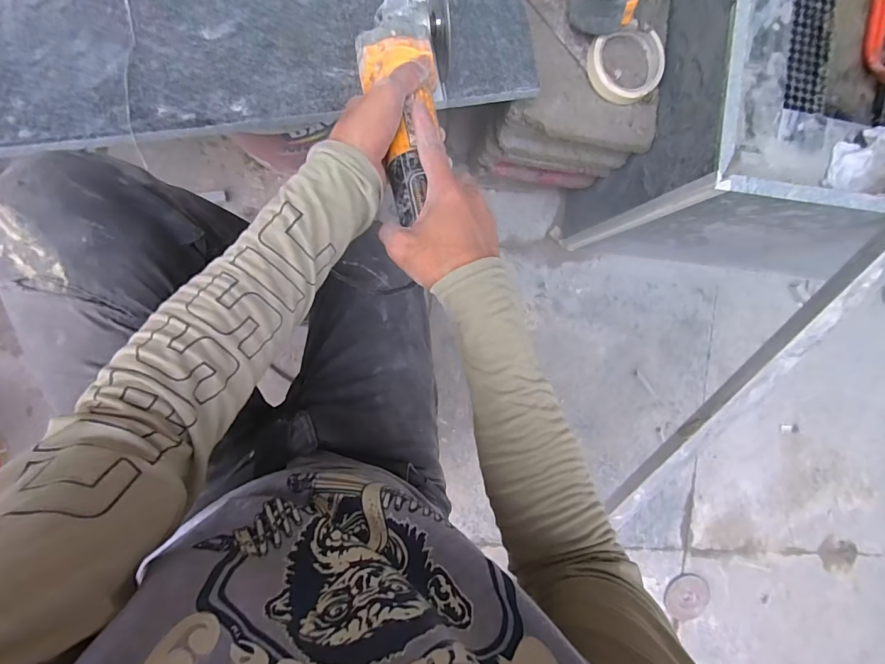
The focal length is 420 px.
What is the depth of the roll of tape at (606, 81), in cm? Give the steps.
Edge pixels: (585, 67), (665, 67)
Actual size ~ 10.0 cm
Apparent size = 665 - 585 = 80 px
Depth = focal length * actual size / apparent size = 420 * 10.0 / 80 = 52.5 cm
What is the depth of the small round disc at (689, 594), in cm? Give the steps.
Edge pixels: (683, 572), (683, 622)
Actual size ~ 10.8 cm
Apparent size = 622 - 572 = 50 px
Depth = focal length * actual size / apparent size = 420 * 10.8 / 50 = 90.7 cm
